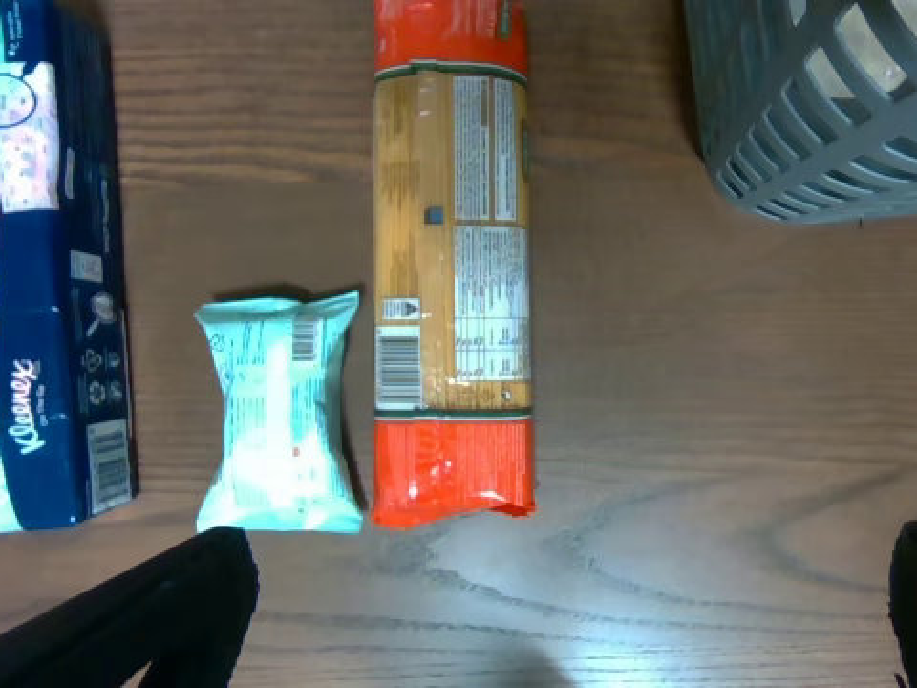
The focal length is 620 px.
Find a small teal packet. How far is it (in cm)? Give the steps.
Location: (279, 413)
Edge pixels: (279, 297), (279, 530)
Apparent span = 530 - 297 = 233 px
Physical span ≈ 12.4 cm
Depth = focal length × physical span / apparent span = 620 × 12.4 / 233 = 33.0 cm
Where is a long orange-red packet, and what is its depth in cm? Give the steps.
Location: (451, 268)
Edge pixels: (375, 263), (530, 263)
Apparent span = 530 - 375 = 155 px
Physical span ≈ 8.2 cm
Depth = focal length × physical span / apparent span = 620 × 8.2 / 155 = 32.8 cm
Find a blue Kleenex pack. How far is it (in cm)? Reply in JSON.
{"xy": [27, 268], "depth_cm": 29.4}
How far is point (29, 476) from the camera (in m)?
0.29
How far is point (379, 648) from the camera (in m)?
0.35
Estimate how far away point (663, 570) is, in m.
0.35
